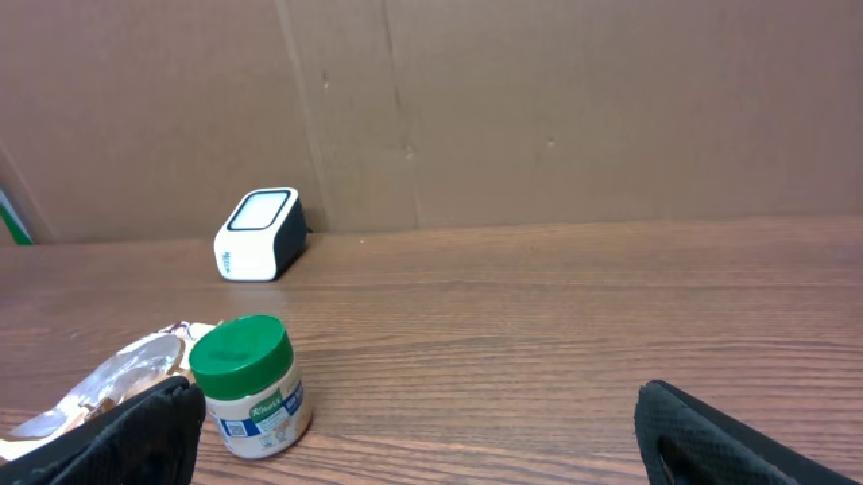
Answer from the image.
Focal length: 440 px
<question>how far do I still have to push forward to be even with the green-lidded jar at (240,357)</question>
<answer>15.9 cm.</answer>
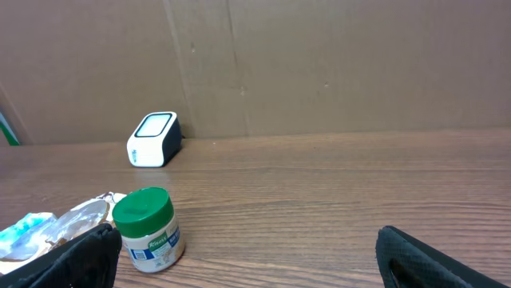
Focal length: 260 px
<question>how far do I still have to push forward to be even with the green-lidded jar at (142,213)</question>
<answer>15.8 cm.</answer>
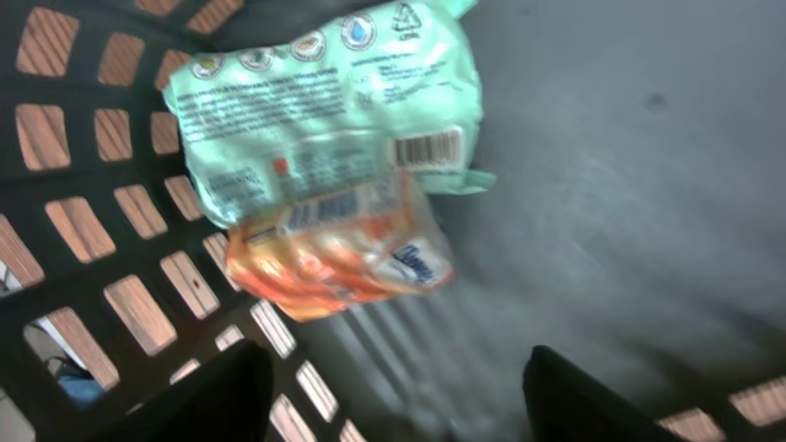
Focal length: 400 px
<question>how far do I still have to push forward to be even with the orange plastic snack packet at (348,249)</question>
<answer>4.4 cm.</answer>
